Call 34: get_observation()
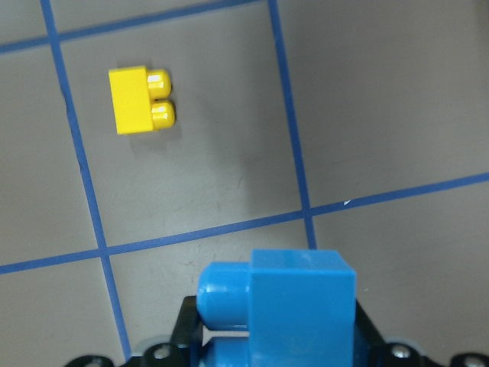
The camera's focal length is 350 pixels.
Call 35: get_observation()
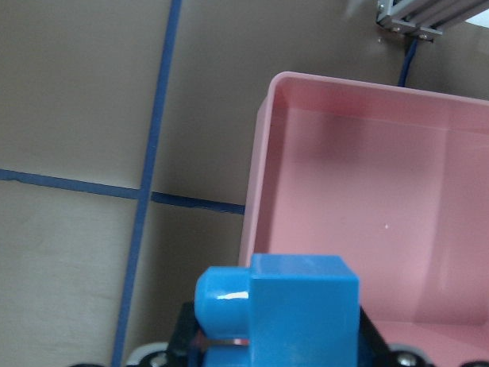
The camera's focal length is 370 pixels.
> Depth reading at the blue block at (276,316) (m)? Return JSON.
{"estimate_m": 0.126}
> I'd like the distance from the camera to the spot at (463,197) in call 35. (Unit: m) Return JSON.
{"estimate_m": 0.410}
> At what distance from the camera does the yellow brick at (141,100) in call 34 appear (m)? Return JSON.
{"estimate_m": 0.371}
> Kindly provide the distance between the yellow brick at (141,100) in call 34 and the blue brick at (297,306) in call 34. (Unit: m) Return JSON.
{"estimate_m": 0.307}
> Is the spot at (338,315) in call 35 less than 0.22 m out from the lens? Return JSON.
{"estimate": true}
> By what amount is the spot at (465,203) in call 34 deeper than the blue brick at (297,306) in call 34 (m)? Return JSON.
{"estimate_m": 0.301}
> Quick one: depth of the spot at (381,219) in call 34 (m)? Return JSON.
{"estimate_m": 0.425}
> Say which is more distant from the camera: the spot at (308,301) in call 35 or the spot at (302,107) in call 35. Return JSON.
{"estimate": "spot at (302,107) in call 35"}
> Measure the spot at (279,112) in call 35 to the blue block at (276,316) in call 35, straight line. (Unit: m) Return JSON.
{"estimate_m": 0.277}
